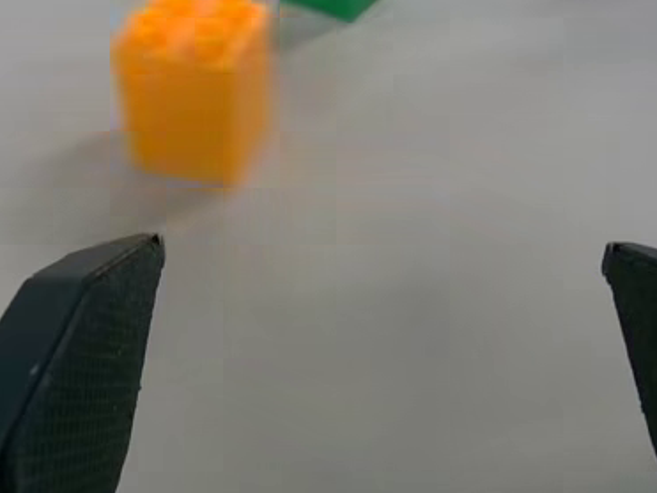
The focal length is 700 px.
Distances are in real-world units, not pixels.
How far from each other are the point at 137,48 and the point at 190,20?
0.017m

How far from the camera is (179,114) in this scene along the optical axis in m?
0.176

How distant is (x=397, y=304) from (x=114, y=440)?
0.279 ft

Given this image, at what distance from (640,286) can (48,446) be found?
73mm

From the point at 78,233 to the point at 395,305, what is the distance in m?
0.079

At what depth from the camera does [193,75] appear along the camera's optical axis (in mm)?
168

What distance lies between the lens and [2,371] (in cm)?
6.4

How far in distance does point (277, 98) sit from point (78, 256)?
0.131m

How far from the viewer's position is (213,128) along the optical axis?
176 millimetres

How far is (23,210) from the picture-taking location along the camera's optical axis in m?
0.176

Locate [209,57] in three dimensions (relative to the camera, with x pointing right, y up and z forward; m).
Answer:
(-0.028, 0.045, 0.166)

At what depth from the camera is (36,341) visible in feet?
0.219

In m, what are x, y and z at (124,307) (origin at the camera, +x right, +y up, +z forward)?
(-0.024, -0.007, 0.084)

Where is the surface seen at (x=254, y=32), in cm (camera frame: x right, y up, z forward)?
(-1.9, 5.4, 17.6)

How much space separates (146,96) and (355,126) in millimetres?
60

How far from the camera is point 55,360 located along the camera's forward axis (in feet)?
0.215

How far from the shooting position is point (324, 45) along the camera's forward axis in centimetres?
23.2

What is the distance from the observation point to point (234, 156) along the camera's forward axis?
181mm
